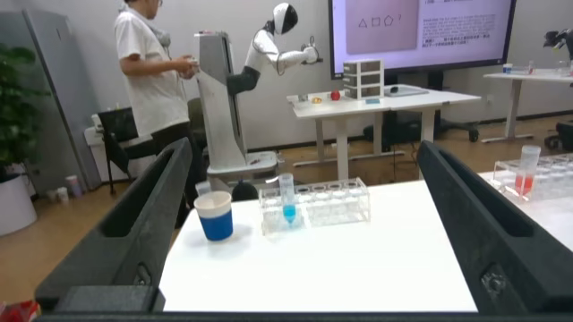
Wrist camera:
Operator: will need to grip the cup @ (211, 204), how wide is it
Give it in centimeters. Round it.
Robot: roughly 6 centimeters
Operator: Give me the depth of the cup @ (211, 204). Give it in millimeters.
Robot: roughly 619 millimeters
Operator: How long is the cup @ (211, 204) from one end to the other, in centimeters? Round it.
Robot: roughly 10 centimeters
